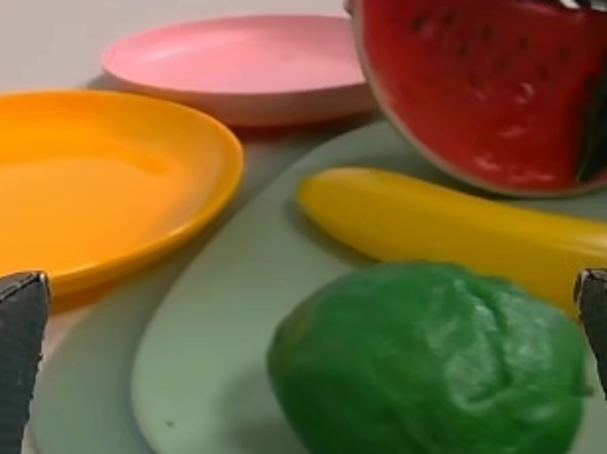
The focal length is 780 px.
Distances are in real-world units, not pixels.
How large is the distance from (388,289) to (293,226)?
0.135 metres

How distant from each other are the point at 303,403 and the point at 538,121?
0.205 meters

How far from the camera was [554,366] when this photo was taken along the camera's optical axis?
163mm

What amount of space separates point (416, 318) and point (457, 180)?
7.47 inches

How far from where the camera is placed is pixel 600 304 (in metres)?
0.098

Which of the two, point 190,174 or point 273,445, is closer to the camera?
point 273,445

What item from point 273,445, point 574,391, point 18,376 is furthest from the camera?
point 273,445

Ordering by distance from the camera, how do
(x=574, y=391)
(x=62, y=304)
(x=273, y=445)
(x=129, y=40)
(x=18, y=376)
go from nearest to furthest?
1. (x=18, y=376)
2. (x=574, y=391)
3. (x=273, y=445)
4. (x=62, y=304)
5. (x=129, y=40)

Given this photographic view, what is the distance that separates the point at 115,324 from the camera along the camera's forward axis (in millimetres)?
243

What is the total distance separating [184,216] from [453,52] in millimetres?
136

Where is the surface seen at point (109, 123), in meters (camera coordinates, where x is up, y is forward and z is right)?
(0.052, 0.388, -0.098)

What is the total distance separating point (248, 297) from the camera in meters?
0.258

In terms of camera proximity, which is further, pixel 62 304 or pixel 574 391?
pixel 62 304

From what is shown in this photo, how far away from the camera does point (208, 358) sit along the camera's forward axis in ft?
0.747

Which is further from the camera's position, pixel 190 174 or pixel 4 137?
pixel 4 137

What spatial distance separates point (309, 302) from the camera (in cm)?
17.9

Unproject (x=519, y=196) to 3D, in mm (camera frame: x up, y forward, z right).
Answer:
(13, 336, 90)

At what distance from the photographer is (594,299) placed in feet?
0.323

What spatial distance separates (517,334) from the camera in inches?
6.49

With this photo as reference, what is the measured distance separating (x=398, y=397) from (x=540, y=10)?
0.222m

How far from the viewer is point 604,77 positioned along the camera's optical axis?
31.9 centimetres

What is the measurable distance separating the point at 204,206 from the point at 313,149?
0.105m

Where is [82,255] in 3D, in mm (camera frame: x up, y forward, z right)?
(-11, 282, -82)
